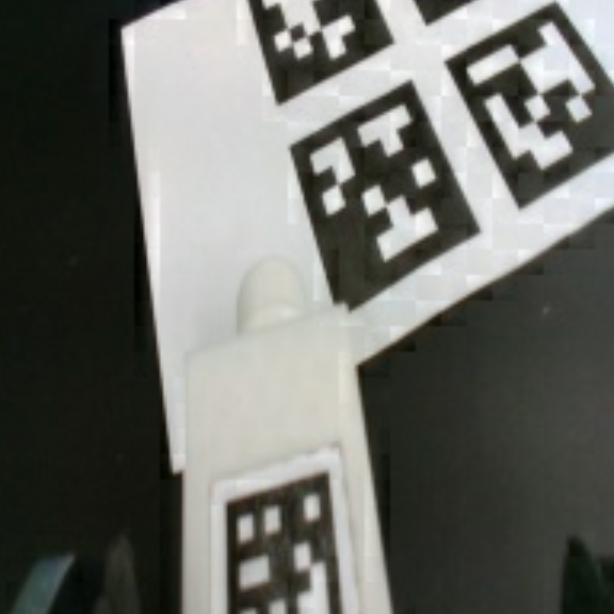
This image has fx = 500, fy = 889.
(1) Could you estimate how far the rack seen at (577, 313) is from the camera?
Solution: I can't answer that: there isn't a rack in the photo.
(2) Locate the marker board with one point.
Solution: (212, 161)
